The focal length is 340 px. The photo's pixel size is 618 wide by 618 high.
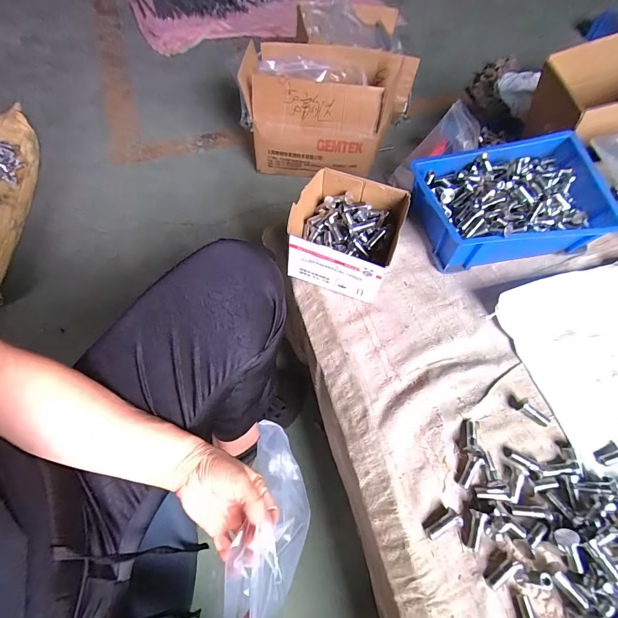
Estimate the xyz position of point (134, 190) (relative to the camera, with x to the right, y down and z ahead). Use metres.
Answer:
(-0.550, -0.374, 1.089)

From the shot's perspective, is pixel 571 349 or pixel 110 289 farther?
pixel 110 289

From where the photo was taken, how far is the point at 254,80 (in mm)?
902

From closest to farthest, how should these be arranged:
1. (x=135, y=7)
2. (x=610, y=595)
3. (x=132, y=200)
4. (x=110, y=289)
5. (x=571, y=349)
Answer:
(x=610, y=595) < (x=571, y=349) < (x=110, y=289) < (x=132, y=200) < (x=135, y=7)

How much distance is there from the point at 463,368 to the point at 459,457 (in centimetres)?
11.0

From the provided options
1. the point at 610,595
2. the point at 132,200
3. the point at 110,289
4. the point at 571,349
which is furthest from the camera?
the point at 132,200

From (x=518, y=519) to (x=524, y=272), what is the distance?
0.34 meters

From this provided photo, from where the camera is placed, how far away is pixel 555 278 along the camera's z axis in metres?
0.50

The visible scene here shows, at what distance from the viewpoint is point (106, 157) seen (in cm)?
113.4

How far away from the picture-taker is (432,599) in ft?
1.05

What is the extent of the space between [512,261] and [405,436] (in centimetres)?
33.9

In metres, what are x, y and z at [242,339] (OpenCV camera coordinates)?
(-0.072, 0.034, 0.373)

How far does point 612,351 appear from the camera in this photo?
0.46 metres

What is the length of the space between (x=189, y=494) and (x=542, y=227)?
55.9 cm

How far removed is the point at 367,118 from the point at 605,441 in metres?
0.88

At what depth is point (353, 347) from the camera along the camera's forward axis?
44.3cm

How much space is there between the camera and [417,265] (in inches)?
20.98

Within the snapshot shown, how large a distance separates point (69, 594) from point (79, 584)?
1.3 centimetres

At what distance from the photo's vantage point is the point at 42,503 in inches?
11.07

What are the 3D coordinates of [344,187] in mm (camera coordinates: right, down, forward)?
(53, -179, 509)

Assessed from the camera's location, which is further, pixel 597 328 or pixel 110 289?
pixel 110 289

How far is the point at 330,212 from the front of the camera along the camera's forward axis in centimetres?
51.6

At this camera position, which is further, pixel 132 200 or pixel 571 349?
pixel 132 200
